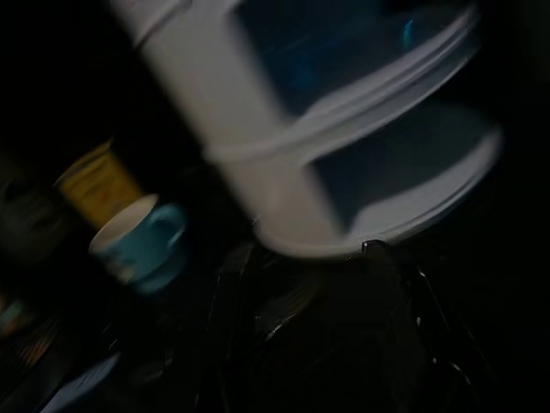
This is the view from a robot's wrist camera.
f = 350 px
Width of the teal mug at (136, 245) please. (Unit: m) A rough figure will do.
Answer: approx. 0.10 m
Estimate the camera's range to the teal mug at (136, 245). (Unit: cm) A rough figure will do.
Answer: approx. 36 cm
